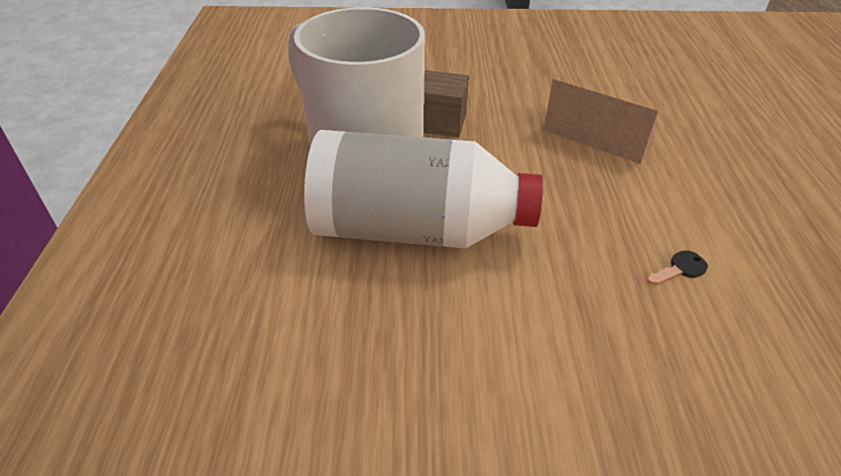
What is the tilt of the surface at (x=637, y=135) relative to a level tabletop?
90°.

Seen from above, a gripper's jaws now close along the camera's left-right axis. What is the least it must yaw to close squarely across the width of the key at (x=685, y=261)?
63°.

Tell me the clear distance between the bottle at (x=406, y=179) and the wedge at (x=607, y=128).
10.0 cm.

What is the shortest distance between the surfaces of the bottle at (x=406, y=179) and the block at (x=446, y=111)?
7.3 cm.

